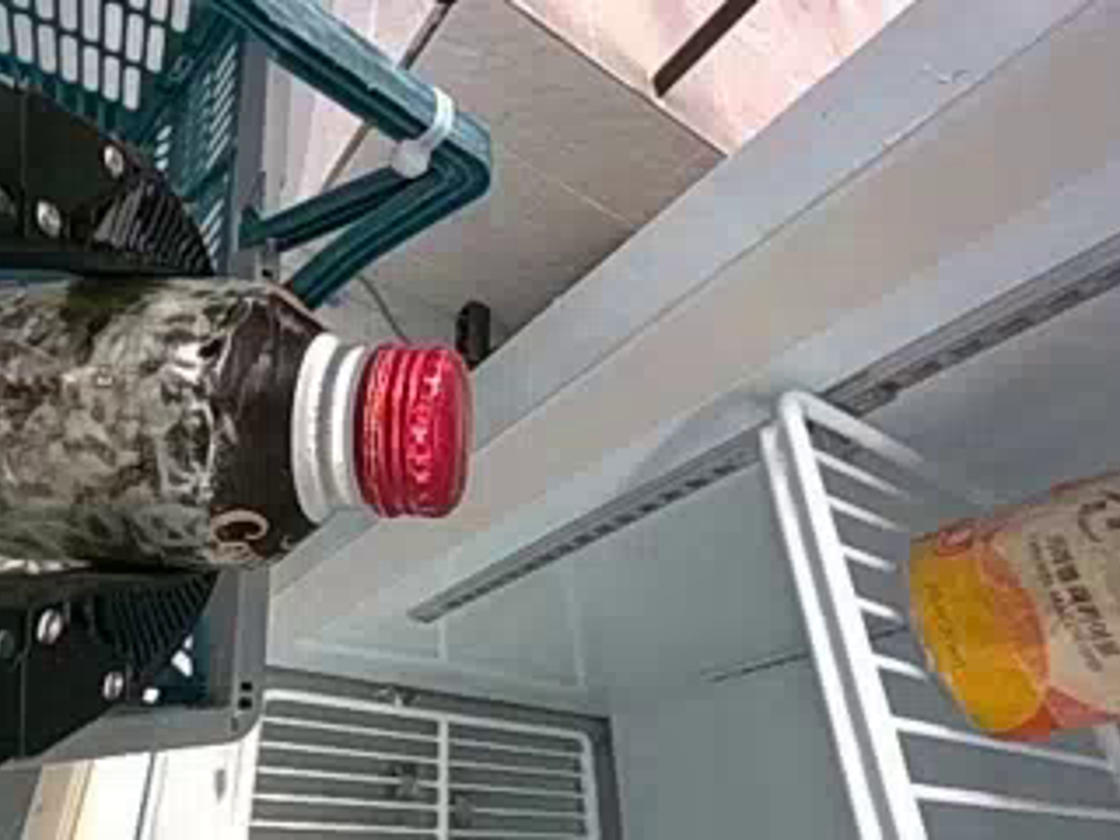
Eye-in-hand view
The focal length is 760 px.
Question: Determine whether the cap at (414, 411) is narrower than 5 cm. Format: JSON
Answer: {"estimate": true}

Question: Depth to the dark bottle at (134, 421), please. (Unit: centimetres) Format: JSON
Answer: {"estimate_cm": 15.0}

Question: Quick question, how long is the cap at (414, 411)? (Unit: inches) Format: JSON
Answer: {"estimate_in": 1.4}

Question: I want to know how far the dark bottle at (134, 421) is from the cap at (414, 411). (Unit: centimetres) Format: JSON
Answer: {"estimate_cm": 5.5}

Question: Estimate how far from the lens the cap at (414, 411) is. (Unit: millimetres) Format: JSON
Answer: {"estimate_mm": 156}

